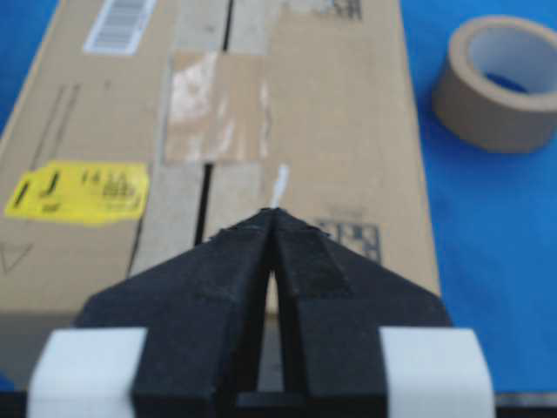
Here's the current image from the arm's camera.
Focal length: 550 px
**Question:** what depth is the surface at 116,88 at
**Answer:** About 27.7cm.

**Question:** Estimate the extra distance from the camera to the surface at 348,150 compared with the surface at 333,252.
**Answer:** Roughly 15.2cm farther from the camera.

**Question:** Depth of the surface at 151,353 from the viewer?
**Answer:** 6.4cm from the camera.

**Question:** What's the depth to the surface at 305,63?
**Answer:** Close to 29.1cm.

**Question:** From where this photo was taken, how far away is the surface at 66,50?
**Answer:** The surface at 66,50 sits about 29.7cm away.

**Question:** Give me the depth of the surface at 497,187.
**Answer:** 40.2cm or so.

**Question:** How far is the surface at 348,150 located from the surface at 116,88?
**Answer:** That's roughly 12.0cm.

